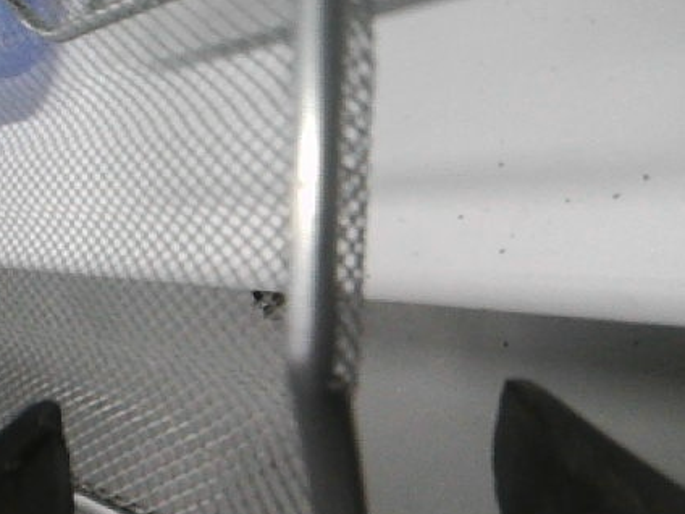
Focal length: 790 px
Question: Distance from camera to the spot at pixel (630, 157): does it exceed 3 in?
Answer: Yes.

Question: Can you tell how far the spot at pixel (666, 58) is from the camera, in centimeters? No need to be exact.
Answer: 19 cm.

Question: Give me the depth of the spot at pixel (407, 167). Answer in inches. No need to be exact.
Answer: 9 in.

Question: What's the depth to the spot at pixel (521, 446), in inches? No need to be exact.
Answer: 4 in.

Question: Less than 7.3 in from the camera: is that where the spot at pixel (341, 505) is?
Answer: Yes.

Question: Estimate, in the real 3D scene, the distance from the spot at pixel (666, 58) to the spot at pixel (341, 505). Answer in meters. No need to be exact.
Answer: 0.14 m.

